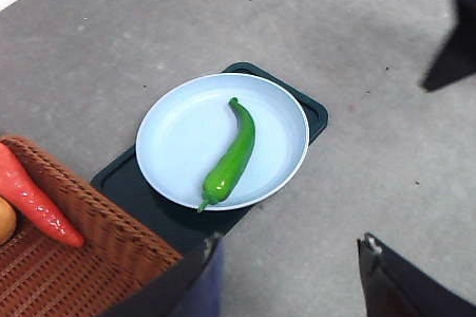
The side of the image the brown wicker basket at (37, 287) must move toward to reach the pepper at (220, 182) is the right.
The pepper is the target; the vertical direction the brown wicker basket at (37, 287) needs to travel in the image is up.
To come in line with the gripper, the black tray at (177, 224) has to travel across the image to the right.
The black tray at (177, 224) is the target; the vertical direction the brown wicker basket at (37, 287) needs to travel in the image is up.
